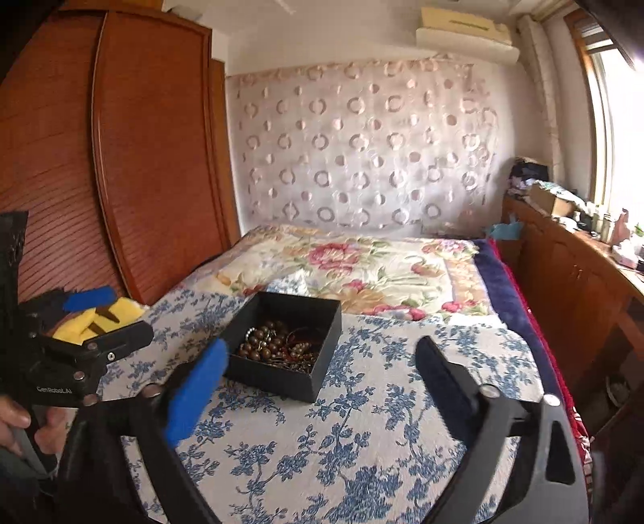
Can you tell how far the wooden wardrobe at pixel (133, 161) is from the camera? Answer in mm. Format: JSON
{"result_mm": 717}
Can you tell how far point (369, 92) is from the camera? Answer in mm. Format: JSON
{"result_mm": 1572}
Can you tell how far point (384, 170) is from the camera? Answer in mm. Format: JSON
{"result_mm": 1859}
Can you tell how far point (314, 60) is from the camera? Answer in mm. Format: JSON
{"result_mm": 1527}
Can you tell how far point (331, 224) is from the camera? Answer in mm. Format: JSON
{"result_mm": 2198}
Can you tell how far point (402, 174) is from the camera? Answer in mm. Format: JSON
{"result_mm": 1836}
